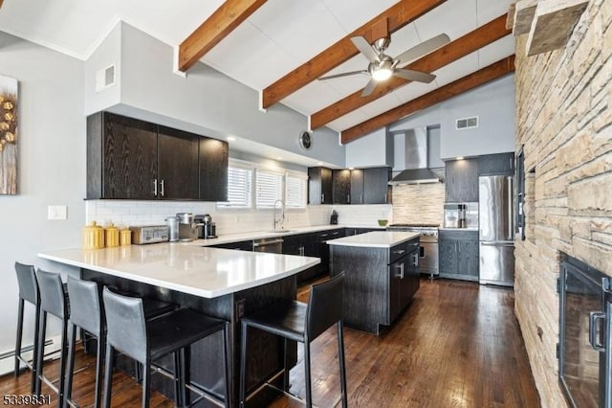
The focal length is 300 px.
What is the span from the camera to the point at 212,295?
140cm

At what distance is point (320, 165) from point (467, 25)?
129 inches

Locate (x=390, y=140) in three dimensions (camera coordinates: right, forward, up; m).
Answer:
(1.79, 6.43, 1.34)

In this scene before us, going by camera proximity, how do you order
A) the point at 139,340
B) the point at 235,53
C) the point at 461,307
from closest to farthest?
the point at 139,340 → the point at 235,53 → the point at 461,307

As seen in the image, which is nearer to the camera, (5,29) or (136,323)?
(136,323)

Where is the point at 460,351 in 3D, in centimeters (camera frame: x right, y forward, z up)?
(140, 276, -134)

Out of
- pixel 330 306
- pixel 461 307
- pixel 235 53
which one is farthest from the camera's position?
pixel 461 307

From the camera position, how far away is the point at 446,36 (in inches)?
104

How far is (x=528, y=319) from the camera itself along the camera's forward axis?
267 centimetres

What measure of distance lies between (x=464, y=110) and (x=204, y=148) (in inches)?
179

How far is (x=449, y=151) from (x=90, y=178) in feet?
17.7

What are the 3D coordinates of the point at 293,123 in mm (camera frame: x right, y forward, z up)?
(-207, 4883, 1296)

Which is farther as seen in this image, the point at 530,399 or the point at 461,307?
the point at 461,307

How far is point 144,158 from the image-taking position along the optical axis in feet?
10.00

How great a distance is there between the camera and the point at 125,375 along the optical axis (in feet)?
7.78

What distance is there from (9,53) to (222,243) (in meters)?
2.47

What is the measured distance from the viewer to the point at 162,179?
3213mm

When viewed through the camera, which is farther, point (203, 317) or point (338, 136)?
point (338, 136)

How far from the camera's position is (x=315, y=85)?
4.46m

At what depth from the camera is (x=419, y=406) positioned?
78.9 inches

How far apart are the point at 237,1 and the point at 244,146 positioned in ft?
6.67

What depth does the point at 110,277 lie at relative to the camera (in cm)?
249

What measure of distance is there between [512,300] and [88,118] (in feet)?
18.4
